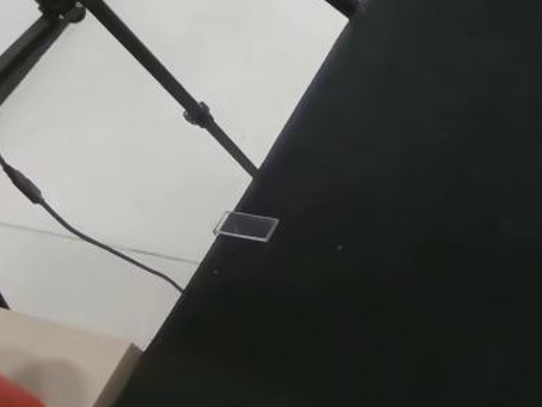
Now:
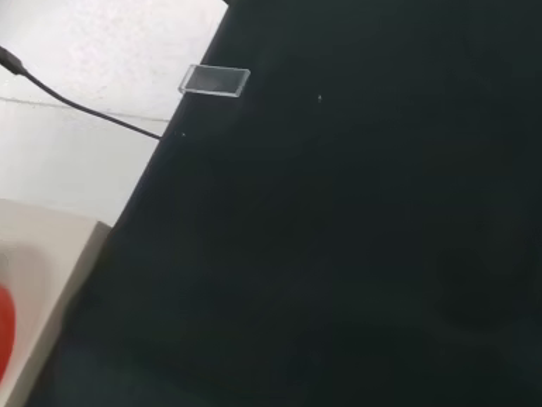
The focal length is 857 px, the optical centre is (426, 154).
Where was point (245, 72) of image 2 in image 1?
[275, 221]
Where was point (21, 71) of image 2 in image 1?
[40, 200]
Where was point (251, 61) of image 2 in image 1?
[280, 211]
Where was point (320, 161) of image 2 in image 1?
[337, 301]
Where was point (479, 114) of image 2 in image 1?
[476, 271]
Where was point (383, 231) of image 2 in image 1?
[391, 366]
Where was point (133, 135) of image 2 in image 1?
[109, 265]
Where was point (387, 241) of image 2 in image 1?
[394, 374]
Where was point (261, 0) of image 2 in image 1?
[290, 160]
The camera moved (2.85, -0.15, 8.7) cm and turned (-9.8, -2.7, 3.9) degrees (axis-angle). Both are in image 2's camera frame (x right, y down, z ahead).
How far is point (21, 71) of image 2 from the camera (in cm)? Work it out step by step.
In image 1: (40, 200)
Lens distortion: too large to triangulate
Estimated depth ≈ 84.4 cm
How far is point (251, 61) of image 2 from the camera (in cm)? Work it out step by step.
In image 1: (280, 211)
Lens distortion: small
Without the rotation = (280, 211) rotated by (9.8, 2.7, -3.9) degrees = (320, 73)
Shift in x = 320 - 251 = 69 px
Pixels from centre = 320 - 426 = -106 px
Depth = (focal length · move right - pixels from centre · move ahead) / shift = (857 · 2.85 - (-106) · 8.7) / 69 = (2442.45 - (-922.2)) / 69 = 3364.65 / 69 = 48.8 cm
